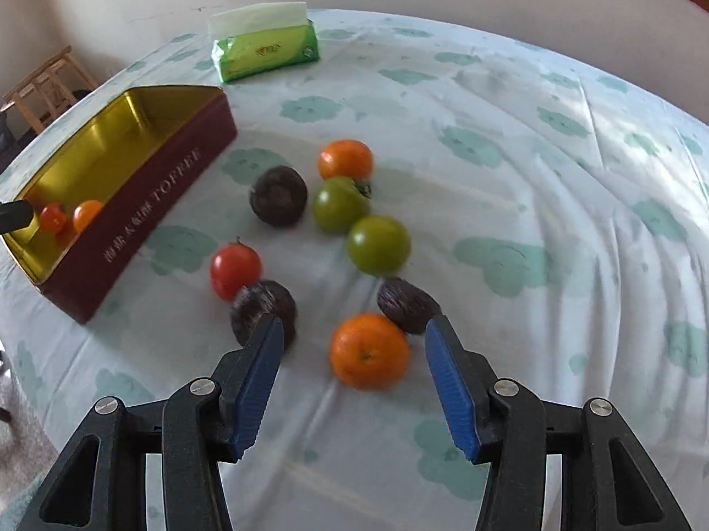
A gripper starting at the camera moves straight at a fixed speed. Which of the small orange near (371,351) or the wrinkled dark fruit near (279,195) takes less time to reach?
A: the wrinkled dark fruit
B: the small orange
B
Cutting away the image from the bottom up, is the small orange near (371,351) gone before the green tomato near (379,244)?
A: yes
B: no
A
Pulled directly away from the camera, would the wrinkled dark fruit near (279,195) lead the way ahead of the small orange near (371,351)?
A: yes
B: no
A
